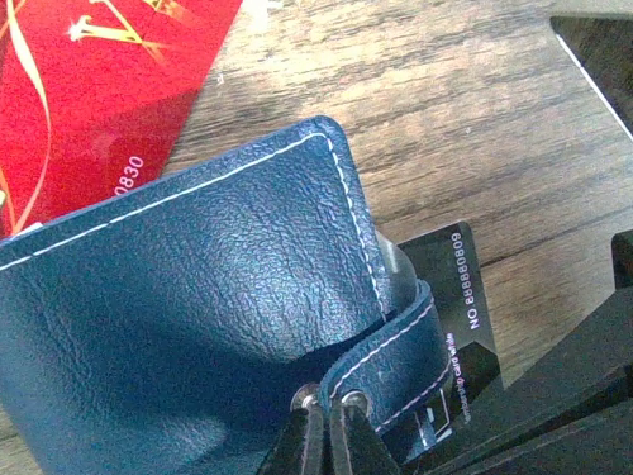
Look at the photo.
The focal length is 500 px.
**Which one's nearer, the point at (394,379) or the point at (458,226)?
1) the point at (394,379)
2) the point at (458,226)**
1)

**Which one's nearer, the point at (41,114) or the point at (374,166)?
1) the point at (374,166)
2) the point at (41,114)**
2)

**how far is it the point at (458,226) to the point at (41,114)
1) 21.4 cm
2) 14.5 cm
3) 9.8 cm
4) 31.8 cm**
3)

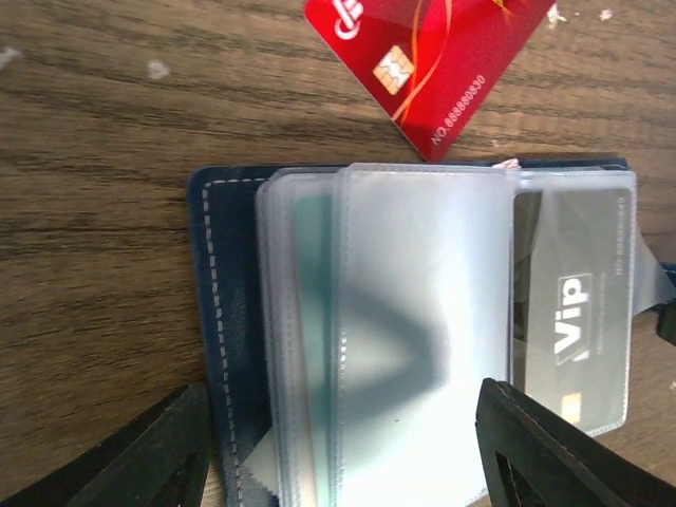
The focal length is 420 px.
**Which one's nearer, the point at (365,342) or the point at (636,345)?
1) the point at (636,345)
2) the point at (365,342)**
2)

**Which one's nearer, the point at (380,437) or the point at (57,218)?
1) the point at (380,437)
2) the point at (57,218)**
2)

**how far is it the point at (380,437) to the point at (520,438)
1) 0.7 cm
2) 2.1 cm
3) 1.2 cm
4) 3.7 cm**
4)

